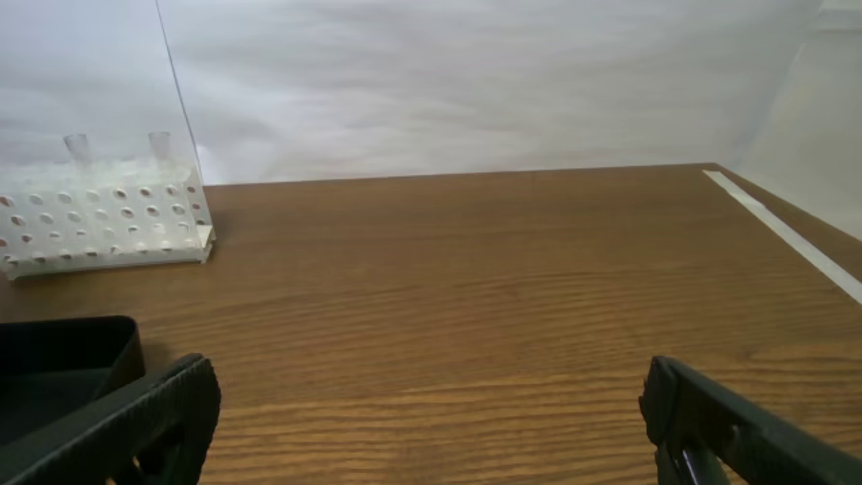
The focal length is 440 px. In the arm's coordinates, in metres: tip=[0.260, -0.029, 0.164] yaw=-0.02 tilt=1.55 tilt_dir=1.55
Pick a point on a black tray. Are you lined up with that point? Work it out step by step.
Black tray: at (70, 359)
Spot straight below the gripper: below the picture
Gap right in the picture ~ -0.261 m
Gap up in the picture ~ 0.159 m
Picture right, in the arm's axes = (cos(yaw), sin(yaw)) = (cos(-0.02), sin(-0.02)) = (1.000, -0.020)
Picture up, in the arm's axes = (-sin(yaw), cos(yaw)) = (0.020, 1.000)
Move = gap right * picture right + gap up * picture up = -0.261 * (1.000, -0.020) + 0.159 * (0.020, 1.000) = (-0.258, 0.164) m
New position = tip + move = (0.260, -0.029) + (-0.258, 0.164) = (0.002, 0.135) m
Length of the move = sqrt((-0.258)**2 + 0.164**2) = 0.306 m
Lined up (within 0.02 m)? 0.306 >= 0.02, so no
